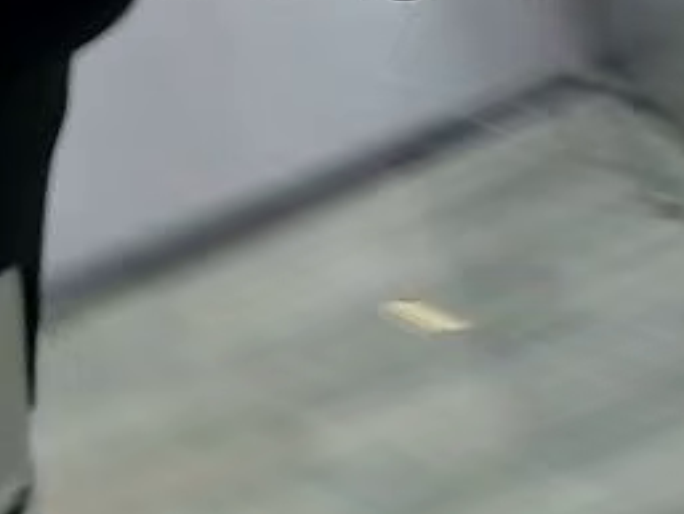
Along the viewing direction, how far away is the point at [597, 374]? A rough figure will do.
Answer:
864 mm or so.
please estimate depth for the point at [576, 163]
A rough figure will do.
Answer:
Depth: 1151 mm.
What's the range from the camera to the point at [589, 478]? A rough figure will do.
Answer:
Somewhere near 784 mm.
